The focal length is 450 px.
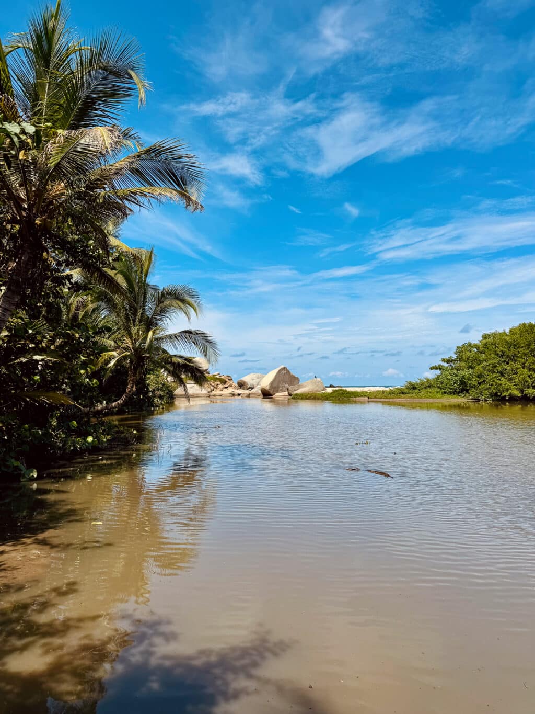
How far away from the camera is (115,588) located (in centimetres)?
410

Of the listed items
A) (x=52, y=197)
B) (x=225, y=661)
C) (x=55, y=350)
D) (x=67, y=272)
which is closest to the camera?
(x=225, y=661)

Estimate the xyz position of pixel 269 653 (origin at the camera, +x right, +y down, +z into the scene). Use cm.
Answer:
(2, 209, 317)

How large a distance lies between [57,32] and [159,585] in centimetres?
848

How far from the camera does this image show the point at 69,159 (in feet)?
20.3

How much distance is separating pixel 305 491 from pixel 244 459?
355 cm

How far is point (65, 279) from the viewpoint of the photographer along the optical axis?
9.08 m

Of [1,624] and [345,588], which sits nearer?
[1,624]

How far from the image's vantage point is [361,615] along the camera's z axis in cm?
371

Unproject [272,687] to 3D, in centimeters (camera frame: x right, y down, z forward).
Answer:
(3, 207, 281)

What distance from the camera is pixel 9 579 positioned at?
418cm

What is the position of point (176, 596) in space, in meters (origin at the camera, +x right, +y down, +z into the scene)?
(-0.81, 2.12, 3.98)

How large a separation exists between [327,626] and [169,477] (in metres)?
6.03

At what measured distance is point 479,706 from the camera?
2.65m

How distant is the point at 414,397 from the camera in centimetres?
4084

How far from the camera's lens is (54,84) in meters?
7.15

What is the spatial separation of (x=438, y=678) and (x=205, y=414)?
23419 millimetres

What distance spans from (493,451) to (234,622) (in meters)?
10.7

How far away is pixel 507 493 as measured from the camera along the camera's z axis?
25.6 feet

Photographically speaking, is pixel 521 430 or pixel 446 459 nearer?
pixel 446 459

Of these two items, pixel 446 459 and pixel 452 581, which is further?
pixel 446 459

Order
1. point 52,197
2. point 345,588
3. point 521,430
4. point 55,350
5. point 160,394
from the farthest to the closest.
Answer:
point 160,394, point 521,430, point 55,350, point 52,197, point 345,588

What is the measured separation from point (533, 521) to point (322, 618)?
13.8 ft
